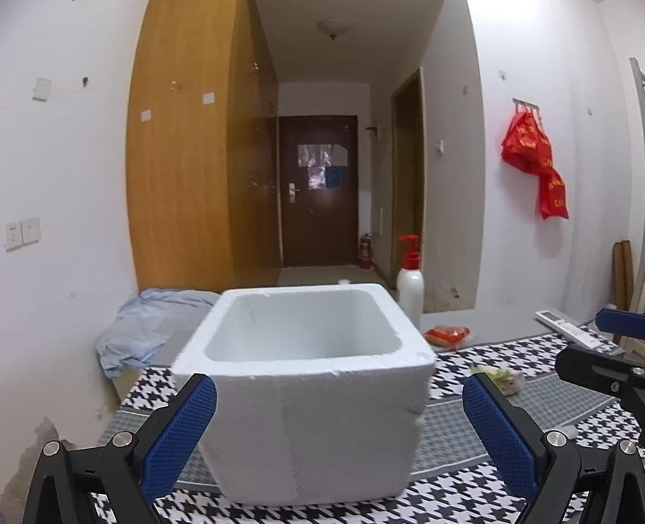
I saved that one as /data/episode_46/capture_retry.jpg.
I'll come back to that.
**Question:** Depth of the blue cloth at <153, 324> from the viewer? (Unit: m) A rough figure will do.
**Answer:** Approx. 1.1 m

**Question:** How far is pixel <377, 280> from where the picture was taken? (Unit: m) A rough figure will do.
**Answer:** Approx. 3.3 m

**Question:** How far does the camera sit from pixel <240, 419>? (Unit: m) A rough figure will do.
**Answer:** Approx. 0.2 m

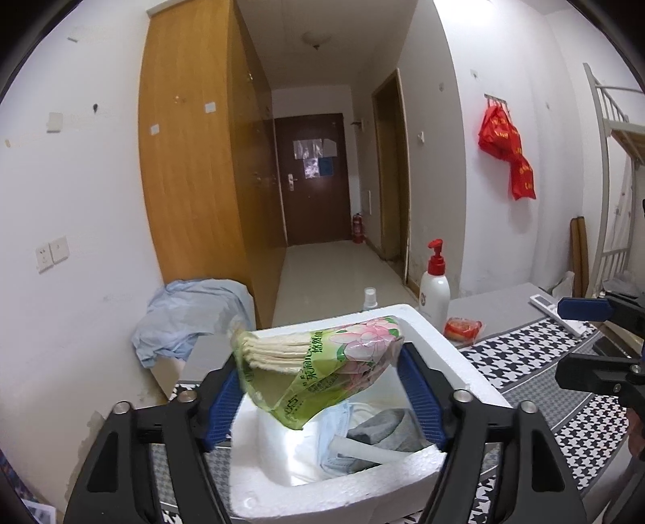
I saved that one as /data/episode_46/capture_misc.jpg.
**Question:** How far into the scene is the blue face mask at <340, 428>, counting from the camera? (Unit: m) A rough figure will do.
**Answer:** Approx. 0.2 m

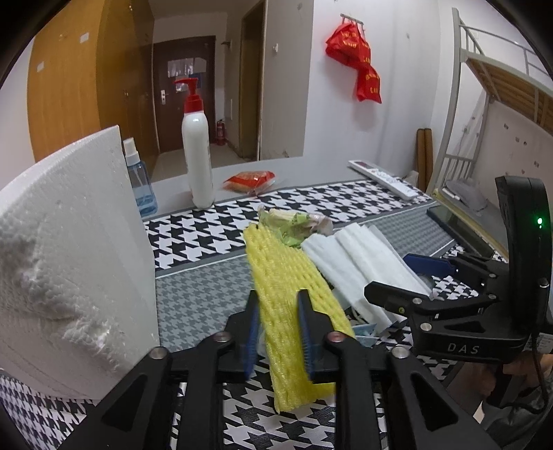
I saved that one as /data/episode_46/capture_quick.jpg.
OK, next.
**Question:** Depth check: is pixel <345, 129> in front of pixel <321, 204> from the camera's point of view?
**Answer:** No

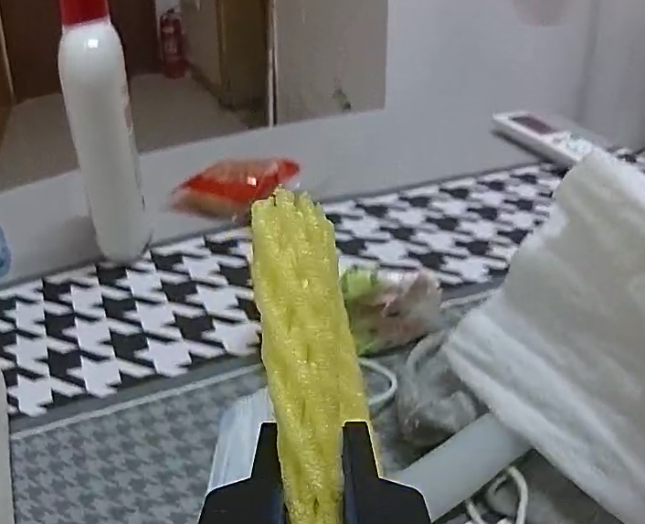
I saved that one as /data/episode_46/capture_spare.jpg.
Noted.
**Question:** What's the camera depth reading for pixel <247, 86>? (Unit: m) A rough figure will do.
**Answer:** Approx. 2.8 m

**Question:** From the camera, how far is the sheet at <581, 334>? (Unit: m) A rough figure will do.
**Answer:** Approx. 0.2 m

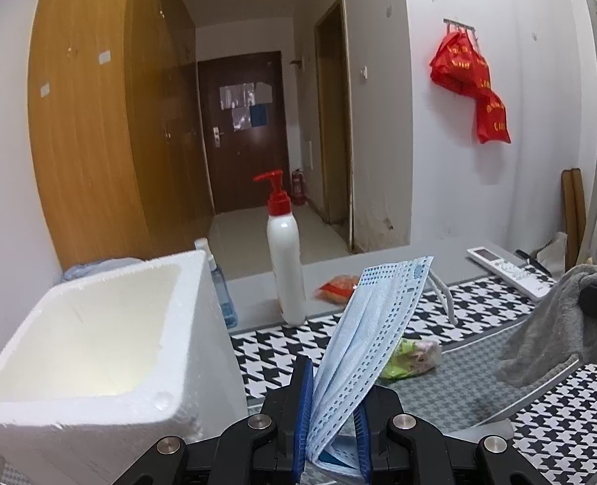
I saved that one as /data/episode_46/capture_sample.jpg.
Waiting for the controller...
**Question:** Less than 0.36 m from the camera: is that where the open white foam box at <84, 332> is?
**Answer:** Yes

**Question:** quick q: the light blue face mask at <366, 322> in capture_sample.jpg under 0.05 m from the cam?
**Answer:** No

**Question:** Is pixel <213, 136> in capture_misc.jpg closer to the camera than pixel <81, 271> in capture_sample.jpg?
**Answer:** Yes

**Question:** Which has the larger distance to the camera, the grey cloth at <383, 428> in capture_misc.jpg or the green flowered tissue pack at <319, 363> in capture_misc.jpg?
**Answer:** The grey cloth

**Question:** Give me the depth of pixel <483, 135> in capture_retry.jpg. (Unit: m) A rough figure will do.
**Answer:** Approx. 1.3 m

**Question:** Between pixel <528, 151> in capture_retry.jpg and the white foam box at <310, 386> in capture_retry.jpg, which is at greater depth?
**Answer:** Pixel <528, 151> in capture_retry.jpg

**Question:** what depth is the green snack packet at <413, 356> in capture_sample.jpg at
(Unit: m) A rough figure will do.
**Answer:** Approx. 0.3 m

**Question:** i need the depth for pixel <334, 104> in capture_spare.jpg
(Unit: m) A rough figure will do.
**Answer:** Approx. 1.7 m

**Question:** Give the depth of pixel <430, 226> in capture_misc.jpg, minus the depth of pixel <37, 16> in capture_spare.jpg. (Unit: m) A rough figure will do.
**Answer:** -1.3 m

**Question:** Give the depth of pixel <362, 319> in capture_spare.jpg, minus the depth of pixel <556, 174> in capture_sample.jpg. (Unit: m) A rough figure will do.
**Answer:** -1.2 m

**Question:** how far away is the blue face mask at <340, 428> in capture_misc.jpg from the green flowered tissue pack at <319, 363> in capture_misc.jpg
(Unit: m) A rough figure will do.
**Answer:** Approx. 0.2 m

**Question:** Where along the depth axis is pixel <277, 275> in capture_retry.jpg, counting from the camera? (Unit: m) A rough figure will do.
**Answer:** Approx. 3.5 m

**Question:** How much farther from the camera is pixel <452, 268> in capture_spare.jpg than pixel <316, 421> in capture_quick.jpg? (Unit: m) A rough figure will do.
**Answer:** 0.2 m

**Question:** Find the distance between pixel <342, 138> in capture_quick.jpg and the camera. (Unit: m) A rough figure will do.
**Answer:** Approx. 1.4 m

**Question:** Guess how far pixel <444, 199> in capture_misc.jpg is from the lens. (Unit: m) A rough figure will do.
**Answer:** Approx. 1.4 m

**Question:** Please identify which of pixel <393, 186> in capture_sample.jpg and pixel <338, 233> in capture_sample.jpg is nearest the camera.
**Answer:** Pixel <393, 186> in capture_sample.jpg

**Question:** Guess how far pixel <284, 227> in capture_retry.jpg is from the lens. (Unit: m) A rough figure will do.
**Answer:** Approx. 3.9 m

